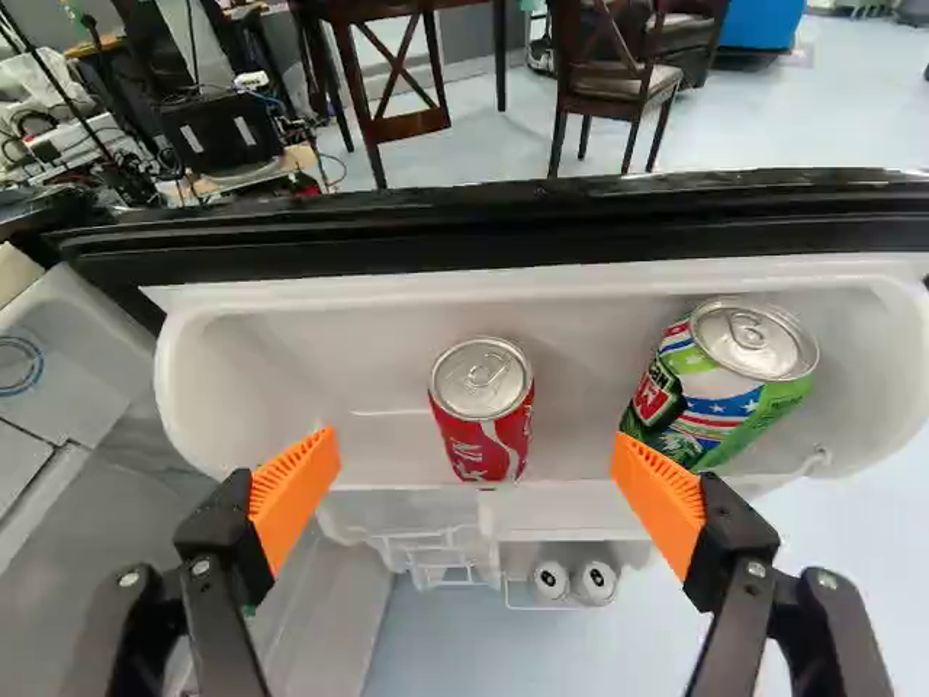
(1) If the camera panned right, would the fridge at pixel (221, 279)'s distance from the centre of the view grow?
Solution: yes
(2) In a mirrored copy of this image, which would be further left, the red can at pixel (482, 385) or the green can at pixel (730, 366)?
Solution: the green can
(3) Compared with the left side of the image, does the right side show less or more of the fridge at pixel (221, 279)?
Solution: less
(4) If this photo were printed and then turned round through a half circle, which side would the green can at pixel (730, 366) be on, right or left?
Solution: left
